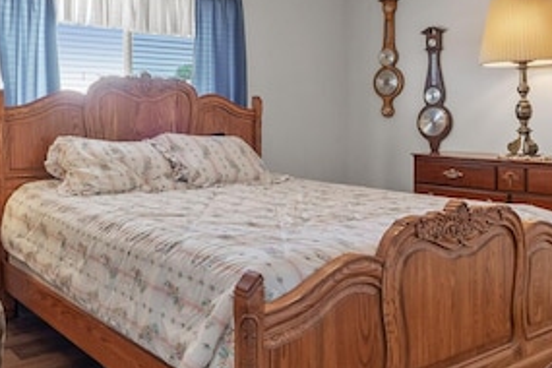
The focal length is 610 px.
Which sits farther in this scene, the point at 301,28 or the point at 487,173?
the point at 301,28

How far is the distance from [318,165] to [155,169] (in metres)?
2.35

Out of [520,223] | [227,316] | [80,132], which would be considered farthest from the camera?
[80,132]

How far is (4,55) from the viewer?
3627 mm

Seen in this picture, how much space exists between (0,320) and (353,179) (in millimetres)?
4132

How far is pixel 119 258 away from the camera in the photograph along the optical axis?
2.48 m

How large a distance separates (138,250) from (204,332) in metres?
0.58

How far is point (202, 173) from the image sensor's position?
12.9 ft

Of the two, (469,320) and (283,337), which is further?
(469,320)

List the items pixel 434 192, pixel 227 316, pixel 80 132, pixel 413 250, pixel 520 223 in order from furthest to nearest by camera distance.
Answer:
pixel 434 192 → pixel 80 132 → pixel 520 223 → pixel 413 250 → pixel 227 316

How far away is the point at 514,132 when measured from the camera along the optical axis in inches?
194

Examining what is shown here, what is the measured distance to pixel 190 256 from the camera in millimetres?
2191

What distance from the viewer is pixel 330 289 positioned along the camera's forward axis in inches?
81.2

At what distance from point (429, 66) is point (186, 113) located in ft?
6.97

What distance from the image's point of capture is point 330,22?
5798mm

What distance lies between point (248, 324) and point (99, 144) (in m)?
2.20

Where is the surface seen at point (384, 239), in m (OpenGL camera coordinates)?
(0.35, -0.18, -2.26)

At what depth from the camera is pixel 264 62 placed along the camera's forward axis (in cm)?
528

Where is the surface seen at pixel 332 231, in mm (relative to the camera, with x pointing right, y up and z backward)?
(200, -174, -2514)

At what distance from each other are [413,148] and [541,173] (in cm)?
141

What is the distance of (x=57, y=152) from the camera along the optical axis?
3.66 m

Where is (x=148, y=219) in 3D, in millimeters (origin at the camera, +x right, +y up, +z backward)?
(-569, -158, -2699)

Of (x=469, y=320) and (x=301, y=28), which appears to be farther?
(x=301, y=28)
